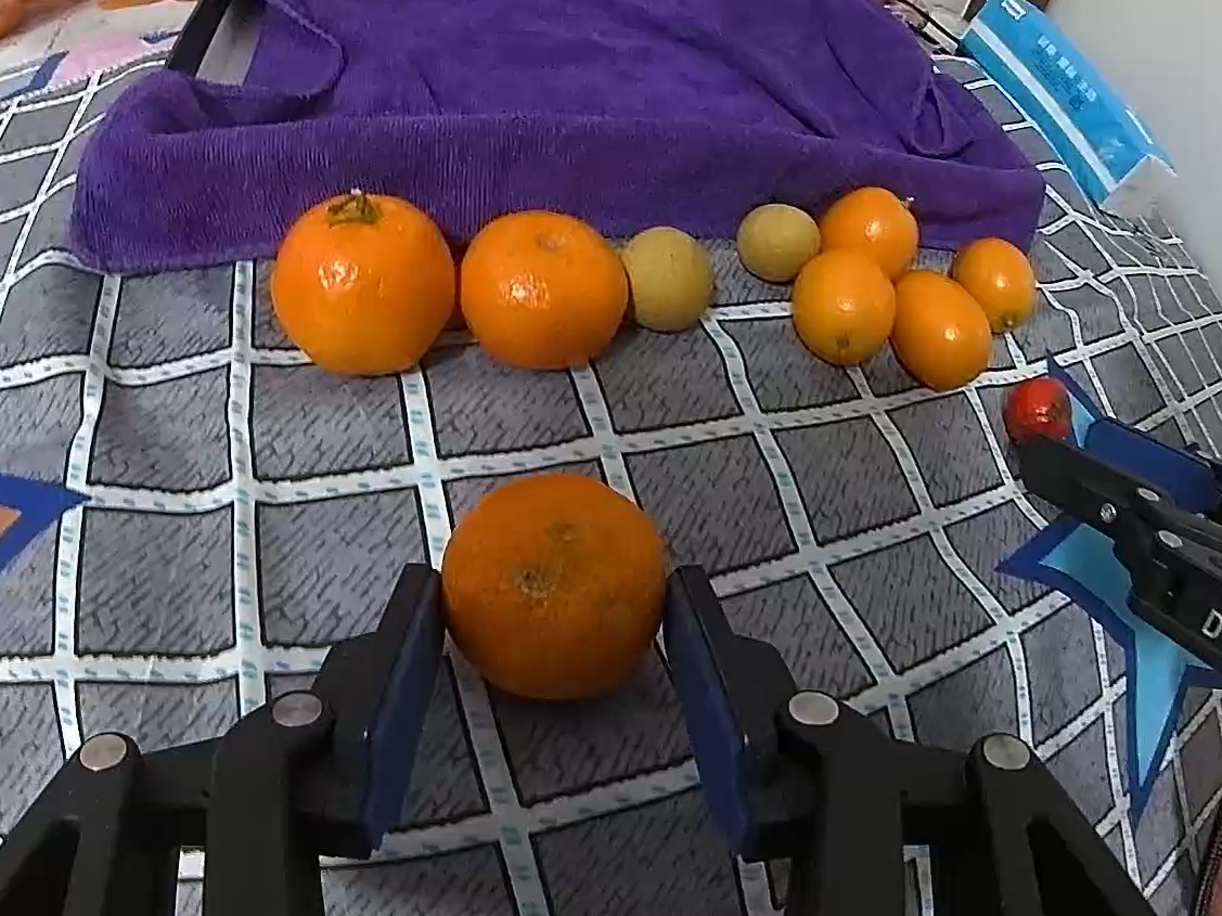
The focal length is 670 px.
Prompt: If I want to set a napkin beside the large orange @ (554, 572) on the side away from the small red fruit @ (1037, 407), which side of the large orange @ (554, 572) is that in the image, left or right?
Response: Left.

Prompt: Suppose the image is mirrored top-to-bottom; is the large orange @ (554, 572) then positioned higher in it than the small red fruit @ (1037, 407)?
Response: Yes.

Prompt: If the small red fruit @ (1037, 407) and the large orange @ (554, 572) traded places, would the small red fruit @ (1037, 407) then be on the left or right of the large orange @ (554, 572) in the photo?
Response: Left.

